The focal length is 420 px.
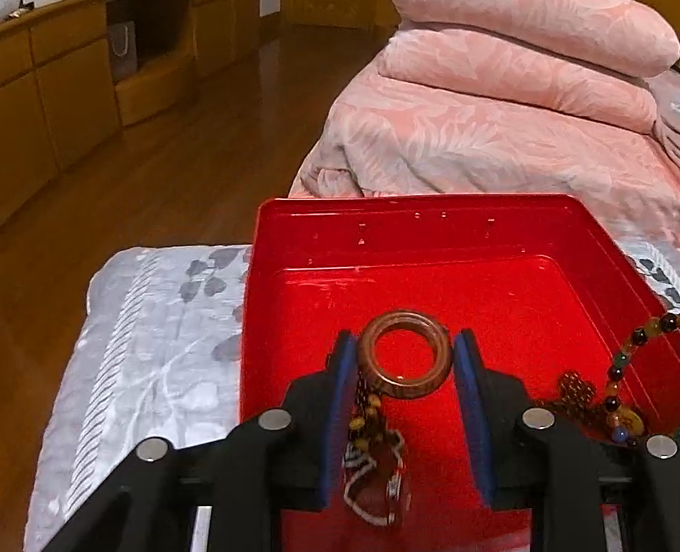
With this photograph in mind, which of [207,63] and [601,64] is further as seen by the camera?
[207,63]

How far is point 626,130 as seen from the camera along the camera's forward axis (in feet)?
2.29

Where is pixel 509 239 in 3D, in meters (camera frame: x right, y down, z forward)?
(0.137, -0.028, 0.317)

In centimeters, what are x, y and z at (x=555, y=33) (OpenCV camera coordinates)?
(39.7, -45.9, 61.1)

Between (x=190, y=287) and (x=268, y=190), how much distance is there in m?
1.01

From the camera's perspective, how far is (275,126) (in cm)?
161.3

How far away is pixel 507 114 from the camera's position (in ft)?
2.31

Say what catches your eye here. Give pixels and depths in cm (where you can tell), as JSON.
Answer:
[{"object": "strand", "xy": [642, 382]}, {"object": "beaded tassel", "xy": [375, 477], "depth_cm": 20.1}, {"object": "wooden ring", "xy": [405, 355]}, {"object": "red box", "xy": [439, 261], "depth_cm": 32.6}, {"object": "patterned grey cloth", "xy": [149, 355], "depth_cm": 25.9}]

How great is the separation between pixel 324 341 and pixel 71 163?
150.6 cm

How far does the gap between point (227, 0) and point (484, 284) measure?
2.31m

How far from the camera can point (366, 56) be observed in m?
2.45

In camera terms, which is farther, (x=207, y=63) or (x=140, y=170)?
(x=207, y=63)

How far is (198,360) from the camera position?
0.26 m

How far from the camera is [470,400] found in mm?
90

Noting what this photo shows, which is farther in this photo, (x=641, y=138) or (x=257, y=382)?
(x=641, y=138)

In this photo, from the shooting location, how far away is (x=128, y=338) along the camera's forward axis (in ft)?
0.88

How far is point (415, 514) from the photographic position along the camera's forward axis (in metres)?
0.19

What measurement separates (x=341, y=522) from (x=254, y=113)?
1.77 metres
